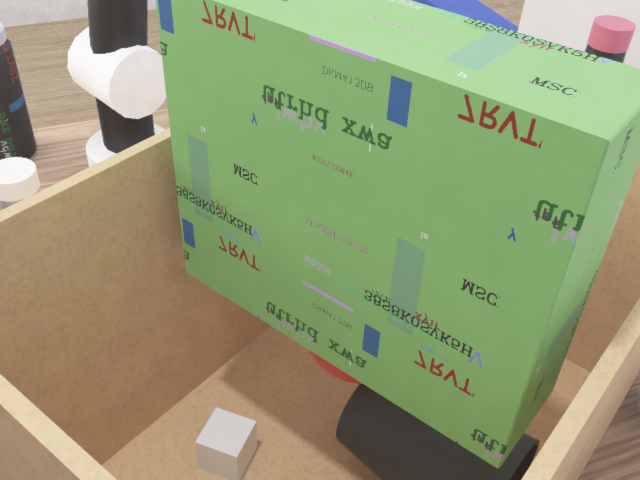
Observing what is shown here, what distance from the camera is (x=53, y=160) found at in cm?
75.1

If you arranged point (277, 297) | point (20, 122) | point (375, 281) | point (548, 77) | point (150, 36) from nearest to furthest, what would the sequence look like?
point (548, 77) < point (375, 281) < point (277, 297) < point (20, 122) < point (150, 36)

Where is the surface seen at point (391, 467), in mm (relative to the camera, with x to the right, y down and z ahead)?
(43, 137, 421)

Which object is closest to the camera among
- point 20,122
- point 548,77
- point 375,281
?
point 548,77

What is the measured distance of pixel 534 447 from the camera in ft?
1.419

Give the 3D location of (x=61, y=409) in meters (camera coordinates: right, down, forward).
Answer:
(-0.153, 0.100, 0.411)

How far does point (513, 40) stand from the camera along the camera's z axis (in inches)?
10.64

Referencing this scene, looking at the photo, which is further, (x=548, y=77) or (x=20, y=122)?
(x=20, y=122)

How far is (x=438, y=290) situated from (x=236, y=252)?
127 millimetres

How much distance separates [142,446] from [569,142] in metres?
0.372

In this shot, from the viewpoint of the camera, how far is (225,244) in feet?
1.234

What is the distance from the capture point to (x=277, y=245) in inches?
13.64

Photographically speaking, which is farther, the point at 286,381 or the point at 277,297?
the point at 286,381

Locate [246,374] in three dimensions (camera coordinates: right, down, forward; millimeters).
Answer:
(-56, 103, 534)

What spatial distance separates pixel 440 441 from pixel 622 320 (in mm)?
191

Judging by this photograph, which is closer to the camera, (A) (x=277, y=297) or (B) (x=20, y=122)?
(A) (x=277, y=297)

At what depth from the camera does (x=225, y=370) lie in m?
0.536

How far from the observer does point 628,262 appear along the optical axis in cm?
48.4

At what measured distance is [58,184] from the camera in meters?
0.345

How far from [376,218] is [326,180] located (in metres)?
0.028

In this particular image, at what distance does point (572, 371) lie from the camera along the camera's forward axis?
0.551 m

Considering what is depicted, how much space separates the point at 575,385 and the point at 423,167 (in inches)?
13.73

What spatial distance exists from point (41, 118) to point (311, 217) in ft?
7.488
